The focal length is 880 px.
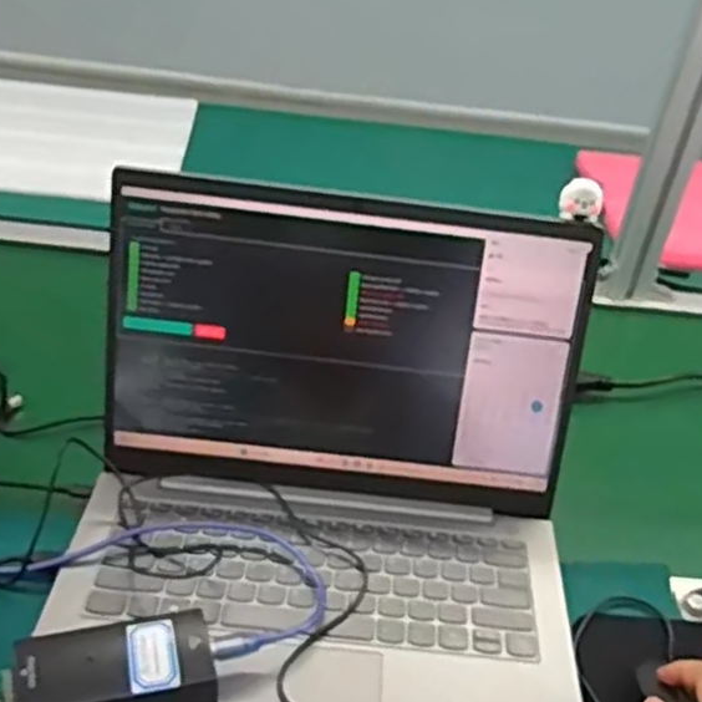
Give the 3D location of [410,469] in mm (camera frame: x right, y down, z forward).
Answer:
(42, 86, 621)

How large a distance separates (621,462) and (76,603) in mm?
472

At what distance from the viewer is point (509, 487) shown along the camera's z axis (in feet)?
2.036

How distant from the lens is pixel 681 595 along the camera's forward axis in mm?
591

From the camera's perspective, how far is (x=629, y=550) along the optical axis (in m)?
0.695

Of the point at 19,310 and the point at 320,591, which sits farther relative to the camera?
the point at 19,310

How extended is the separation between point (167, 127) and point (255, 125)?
0.402ft

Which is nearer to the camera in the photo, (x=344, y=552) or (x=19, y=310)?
(x=344, y=552)

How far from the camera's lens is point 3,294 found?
957 mm

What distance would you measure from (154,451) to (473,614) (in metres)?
0.249

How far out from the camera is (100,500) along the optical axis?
0.593 m

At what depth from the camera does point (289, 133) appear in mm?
1288

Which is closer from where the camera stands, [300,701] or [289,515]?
[300,701]

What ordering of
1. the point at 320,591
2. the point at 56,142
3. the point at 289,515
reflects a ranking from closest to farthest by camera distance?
the point at 320,591 < the point at 289,515 < the point at 56,142

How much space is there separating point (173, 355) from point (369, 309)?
137mm

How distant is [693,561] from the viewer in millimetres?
688

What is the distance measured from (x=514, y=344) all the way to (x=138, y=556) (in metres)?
0.287

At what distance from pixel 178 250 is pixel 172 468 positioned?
0.493 feet

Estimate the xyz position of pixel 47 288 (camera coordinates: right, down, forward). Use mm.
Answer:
(-320, -61, 958)

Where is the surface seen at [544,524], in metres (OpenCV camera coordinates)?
(0.139, 0.126, 0.617)

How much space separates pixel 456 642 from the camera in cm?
51.9

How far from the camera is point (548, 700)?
48.6cm

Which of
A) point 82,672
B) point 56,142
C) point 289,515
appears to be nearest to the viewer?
point 82,672
